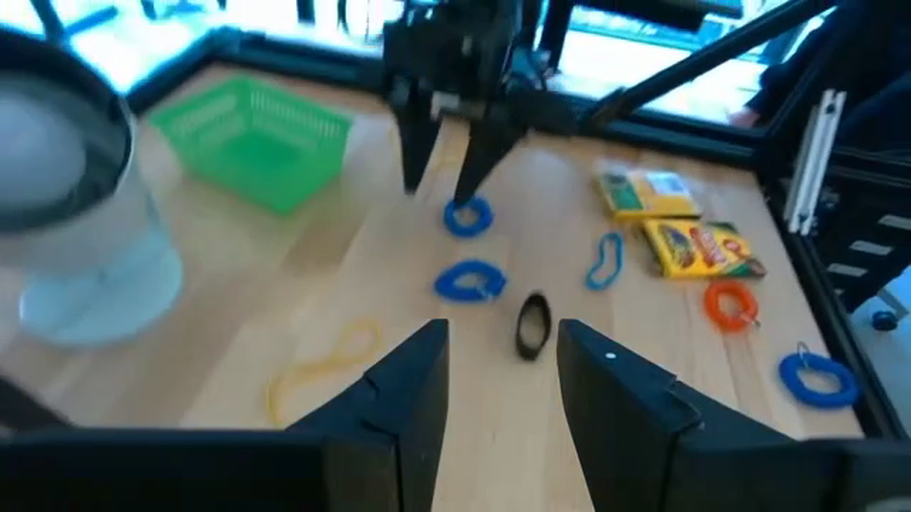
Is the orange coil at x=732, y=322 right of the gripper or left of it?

Right

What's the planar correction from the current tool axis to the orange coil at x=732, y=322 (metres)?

Right by 0.222 metres and down by 0.128 metres

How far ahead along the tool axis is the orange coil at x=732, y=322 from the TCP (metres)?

0.255 metres

